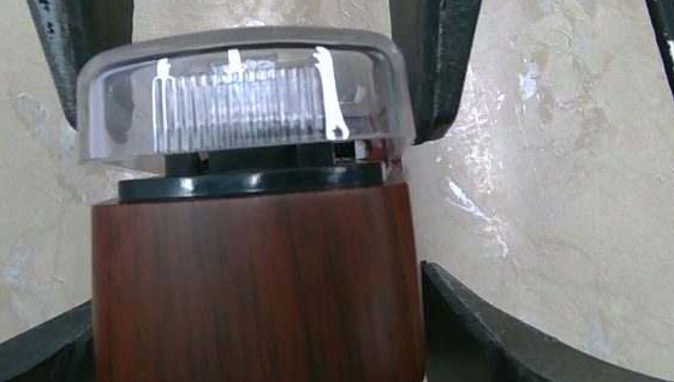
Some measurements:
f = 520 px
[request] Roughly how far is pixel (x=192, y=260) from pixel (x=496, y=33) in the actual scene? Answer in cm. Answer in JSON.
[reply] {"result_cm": 24.8}
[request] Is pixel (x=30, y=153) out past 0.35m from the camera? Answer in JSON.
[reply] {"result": false}
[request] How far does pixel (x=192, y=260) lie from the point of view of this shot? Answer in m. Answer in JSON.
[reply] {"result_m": 0.067}
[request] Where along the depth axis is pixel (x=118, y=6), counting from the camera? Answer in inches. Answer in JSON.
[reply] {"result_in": 3.3}
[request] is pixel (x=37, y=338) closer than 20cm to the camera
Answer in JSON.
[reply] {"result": true}
